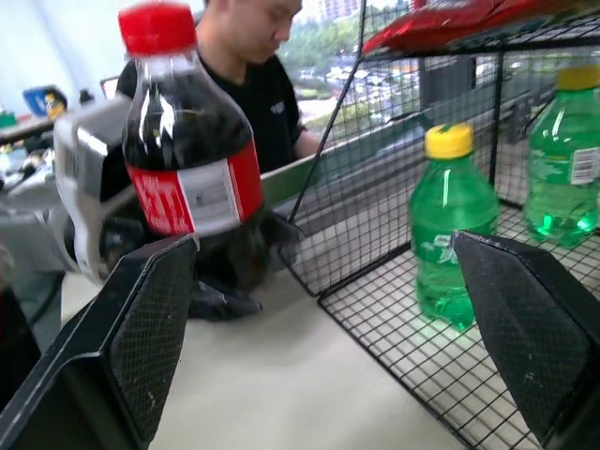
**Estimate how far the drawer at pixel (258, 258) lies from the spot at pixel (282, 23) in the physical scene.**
I don't see any drawer in this image.

**What's the z-distance of the spot at pixel (190, 101) from the camera?**
17 cm

**Guess how far the bottle at pixel (188, 179) is from the lens.**
17 cm

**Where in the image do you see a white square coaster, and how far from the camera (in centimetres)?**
The camera can't see the white square coaster from here.

